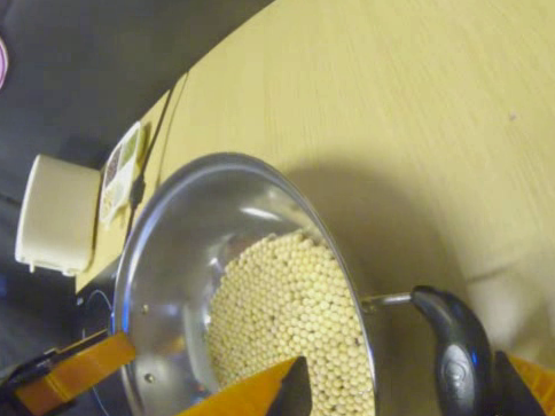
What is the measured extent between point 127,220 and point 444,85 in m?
0.499

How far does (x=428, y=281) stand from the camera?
7.22 inches

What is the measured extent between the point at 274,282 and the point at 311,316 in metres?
0.041

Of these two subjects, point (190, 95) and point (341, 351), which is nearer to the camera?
point (341, 351)

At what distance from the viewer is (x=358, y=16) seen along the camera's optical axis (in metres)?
0.294

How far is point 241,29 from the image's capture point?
0.463 metres

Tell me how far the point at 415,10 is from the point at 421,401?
1.043 ft

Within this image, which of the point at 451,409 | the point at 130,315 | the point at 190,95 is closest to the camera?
the point at 451,409

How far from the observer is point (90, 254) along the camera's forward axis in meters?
0.657

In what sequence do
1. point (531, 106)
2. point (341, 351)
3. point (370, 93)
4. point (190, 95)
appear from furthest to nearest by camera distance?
point (190, 95)
point (370, 93)
point (341, 351)
point (531, 106)

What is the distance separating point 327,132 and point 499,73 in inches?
5.30

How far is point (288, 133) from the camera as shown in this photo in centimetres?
30.8

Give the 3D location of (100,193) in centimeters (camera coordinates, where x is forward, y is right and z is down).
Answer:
(71.7, -38.2, -3.7)

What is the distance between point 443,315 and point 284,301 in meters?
0.144

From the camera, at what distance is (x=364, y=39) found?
277mm

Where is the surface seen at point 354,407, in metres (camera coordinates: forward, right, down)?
(0.184, 0.037, 0.133)

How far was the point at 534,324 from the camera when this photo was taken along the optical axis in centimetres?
13.4

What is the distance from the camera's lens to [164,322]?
31.1 centimetres

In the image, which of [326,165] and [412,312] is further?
[326,165]

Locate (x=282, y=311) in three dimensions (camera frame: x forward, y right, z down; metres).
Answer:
(0.242, 0.001, 0.078)

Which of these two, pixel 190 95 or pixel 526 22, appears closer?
pixel 526 22

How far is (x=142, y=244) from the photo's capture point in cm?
30.3

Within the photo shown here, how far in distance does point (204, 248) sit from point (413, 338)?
18.8 cm
